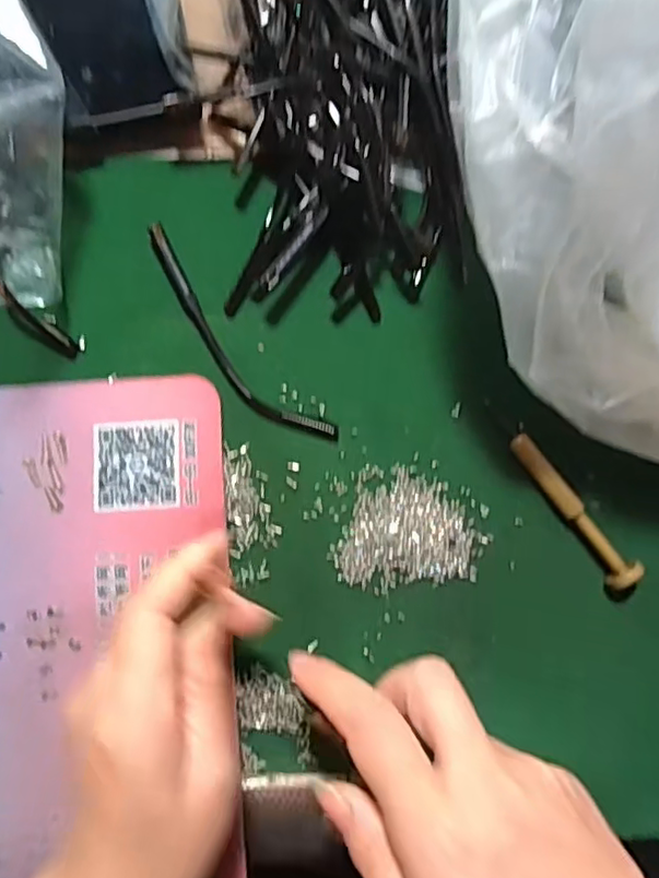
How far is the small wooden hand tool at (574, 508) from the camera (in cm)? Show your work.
Opposite edges: (509, 445), (635, 590)
True span across the view ~ 8.4 cm
Span in pixels = sqrt((635 - 509)**2 + (590 - 445)**2) = 192 px
Focal length ~ 670 px
Distance from the camera = focal length * true span / span in pixels = 670 * 8.4 / 192 = 29.3 cm
